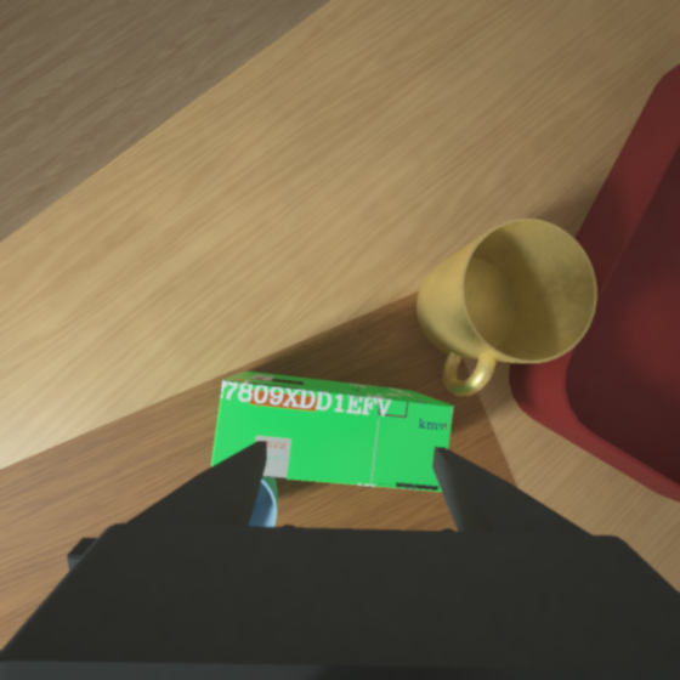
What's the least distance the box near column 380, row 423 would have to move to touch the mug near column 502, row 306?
about 1.5 centimeters
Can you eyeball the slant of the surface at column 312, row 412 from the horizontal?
about 0°
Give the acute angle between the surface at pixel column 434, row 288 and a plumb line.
about 2°
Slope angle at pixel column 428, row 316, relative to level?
about 88°
